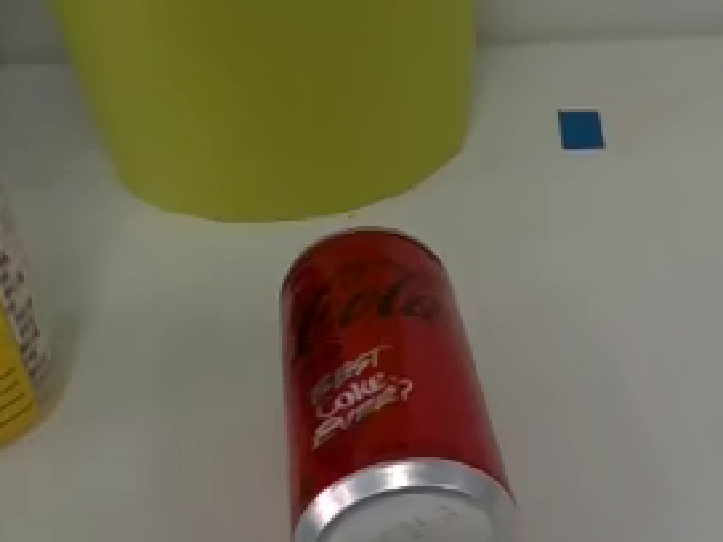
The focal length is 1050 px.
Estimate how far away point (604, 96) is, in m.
0.496
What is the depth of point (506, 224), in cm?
40.7
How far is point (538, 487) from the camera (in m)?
0.294
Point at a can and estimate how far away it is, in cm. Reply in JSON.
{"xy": [397, 479], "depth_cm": 22.7}
